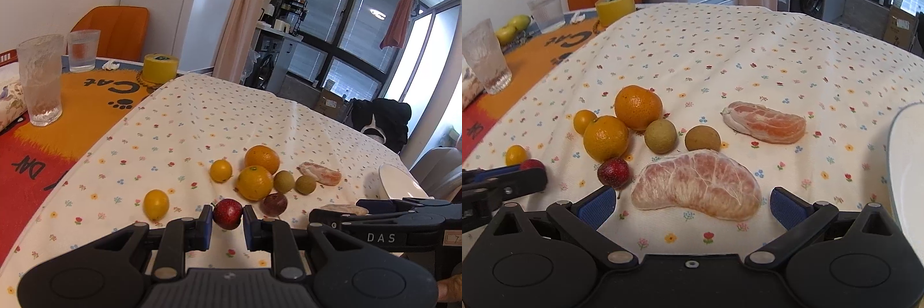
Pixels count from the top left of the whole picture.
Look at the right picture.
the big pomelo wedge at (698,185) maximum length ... 3 inches.
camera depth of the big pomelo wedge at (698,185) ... 6 inches.
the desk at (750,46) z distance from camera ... 12 inches.
